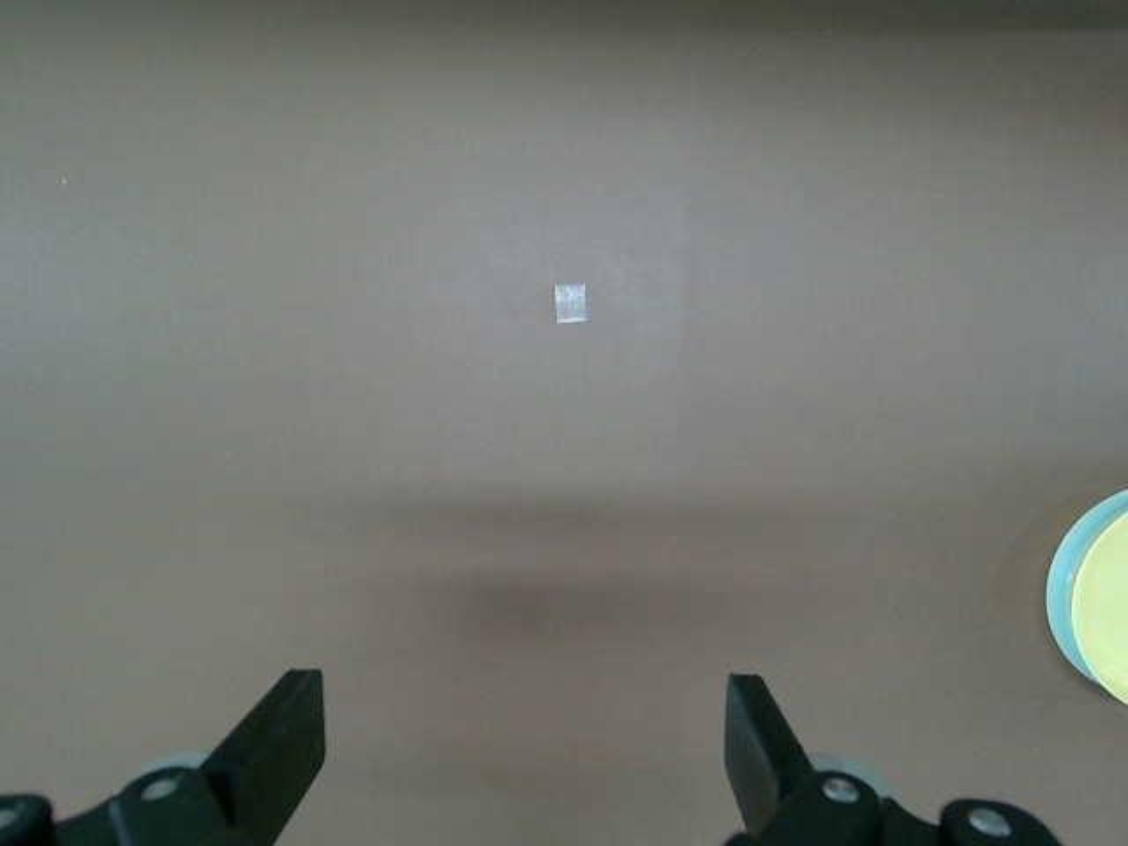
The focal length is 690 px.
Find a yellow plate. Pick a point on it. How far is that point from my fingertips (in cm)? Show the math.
Where the fingertips would meet: pixel (526, 688), depth: about 16.4 cm
Yellow plate: pixel (1098, 612), depth: about 54.6 cm
Ahead = object depth - fingertip depth = 54.6 - 16.4 = 38.2 cm
Right of the fingertips: about 43.7 cm
Down from the fingertips: about 8.4 cm
Total distance = sqrt(ahead^2 + right^2 + down^2) = sqrt(38.2^2 + 43.7^2 + 8.4^2) = 58.6 cm
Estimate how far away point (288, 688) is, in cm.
13.9
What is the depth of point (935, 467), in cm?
56.1
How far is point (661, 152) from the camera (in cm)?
54.2
